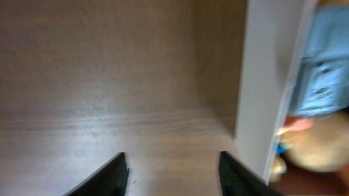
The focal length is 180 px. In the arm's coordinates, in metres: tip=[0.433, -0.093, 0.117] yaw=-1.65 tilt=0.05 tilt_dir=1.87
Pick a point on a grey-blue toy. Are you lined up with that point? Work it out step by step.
Grey-blue toy: pixel (324, 64)
Going straight down, the gripper lands at: (180, 77)
Offset right in the image ≈ 0.103 m
Offset up in the image ≈ 0.039 m
Image right, in the arm's axes = (cos(yaw), sin(yaw)) = (cos(-1.65), sin(-1.65)) = (-0.079, -0.997)
Image up, in the arm's axes = (-sin(yaw), cos(yaw)) = (0.997, -0.079)
Move = offset right × image right + offset up × image up = 0.103 × (-0.079, -0.997) + 0.039 × (0.997, -0.079) = (0.031, -0.106) m
New position = tip + move = (0.433, -0.093) + (0.031, -0.106) = (0.464, -0.199) m
Length of the move = √(0.031² + (-0.106)²) = 0.110 m
Lined up (within 0.02 m)? 0.110 ≥ 0.02, so no
